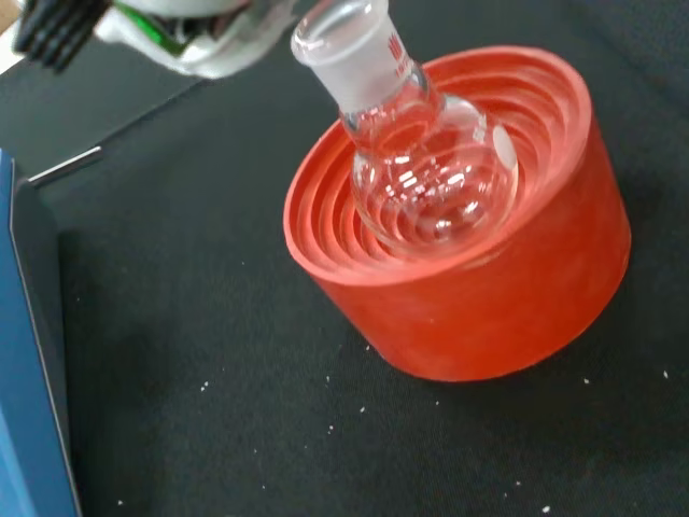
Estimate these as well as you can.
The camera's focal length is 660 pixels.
Q: Next: the flask at <425, 163> or the red ribbed stand at <475, 269>, which is closer to the camera? Reply in plain English.
A: Between the flask at <425, 163> and the red ribbed stand at <475, 269>, the lens is nearest to the red ribbed stand.
Q: Next: the spot at <356, 167> or the spot at <208, 428>, which is closer to the camera? Reply in plain English.
A: Between the spot at <356, 167> and the spot at <208, 428>, the lens is nearest to the spot at <356, 167>.
Q: Next: the spot at <289, 365> or the spot at <261, 228>, which is closer to the camera? Reply in plain English.
A: Between the spot at <289, 365> and the spot at <261, 228>, the lens is nearest to the spot at <289, 365>.
Q: Next: the spot at <60, 403> or the spot at <412, 437>, which is closer to the camera? Reply in plain English.
A: Between the spot at <60, 403> and the spot at <412, 437>, the lens is nearest to the spot at <412, 437>.
Q: Let me check the distance from the flask at <425, 163> to the red ribbed stand at <475, 269>. Reply in plain English.
A: In the real scene, the flask at <425, 163> and the red ribbed stand at <475, 269> are separated by 4.1 centimeters, point to point.
Q: Find the distance between the spot at <26, 355> and the spot at <289, 365>. Reply in plain English.
A: The distance of the spot at <26, 355> from the spot at <289, 365> is about 10.5 centimeters.
